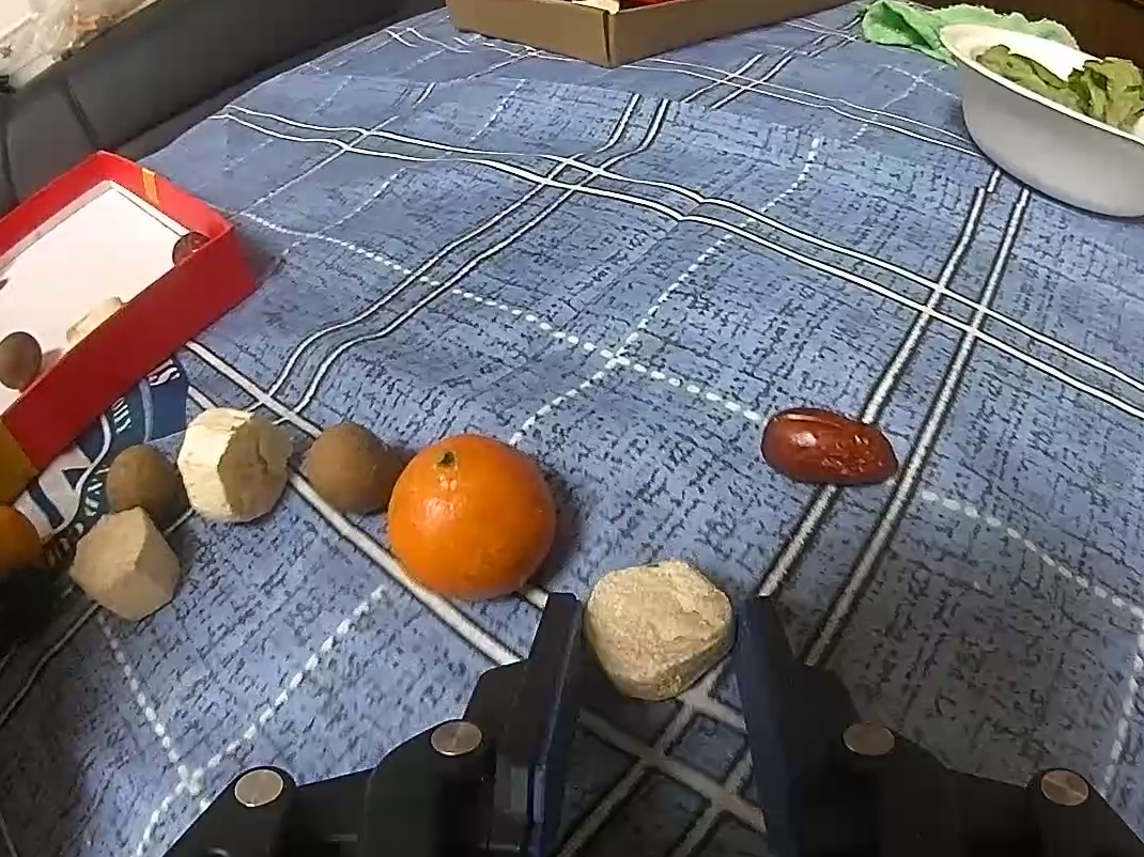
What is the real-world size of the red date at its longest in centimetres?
Around 3.2 centimeters
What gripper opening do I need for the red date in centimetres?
Around 1.7 centimeters
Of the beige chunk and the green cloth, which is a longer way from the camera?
The green cloth
